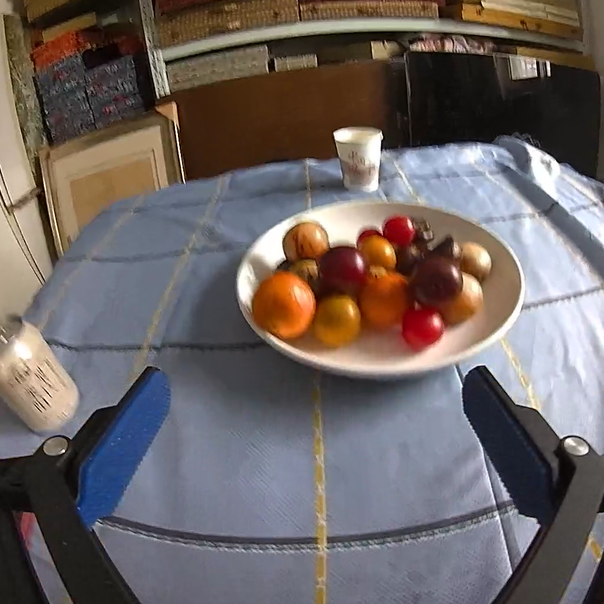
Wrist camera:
### would the white bowl @ (x=377, y=354) travel farther from the camera or closer to it on its way to the paper cup?
farther

### Would the robot find the paper cup too wide for its fingers, which open to 10 cm?
No

### Up or down in the image: which way must the white bowl @ (x=377, y=354) move to reach the paper cup?
up

